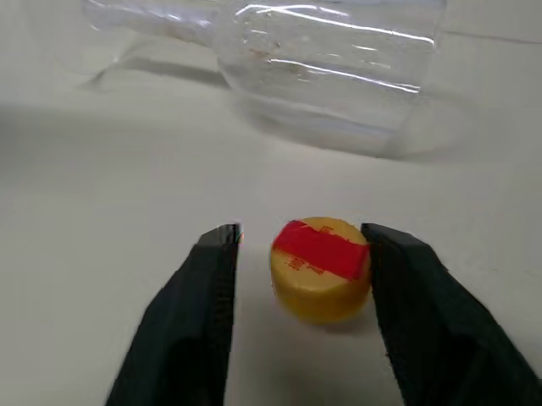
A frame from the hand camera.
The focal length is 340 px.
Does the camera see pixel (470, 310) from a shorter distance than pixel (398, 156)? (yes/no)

yes

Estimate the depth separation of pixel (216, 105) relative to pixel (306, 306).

9.4 cm

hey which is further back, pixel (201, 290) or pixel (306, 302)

pixel (306, 302)

